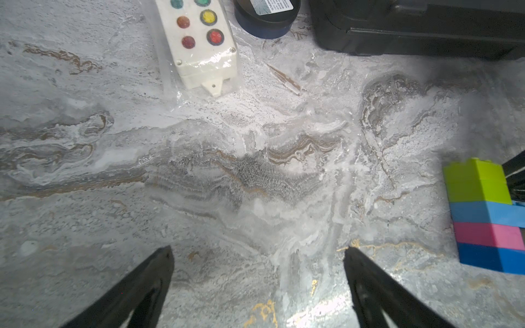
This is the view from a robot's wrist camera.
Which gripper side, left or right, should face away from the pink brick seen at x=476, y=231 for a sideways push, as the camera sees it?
left

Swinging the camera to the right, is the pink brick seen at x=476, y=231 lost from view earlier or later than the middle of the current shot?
later

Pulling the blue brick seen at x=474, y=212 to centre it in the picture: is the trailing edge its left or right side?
right

